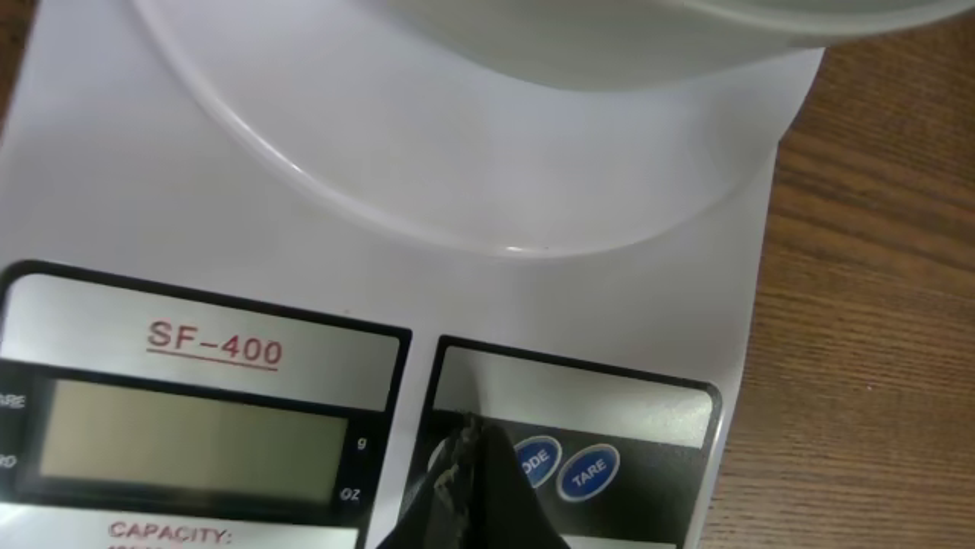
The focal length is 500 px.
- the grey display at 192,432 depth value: 0.090 m
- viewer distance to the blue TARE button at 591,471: 0.109 m
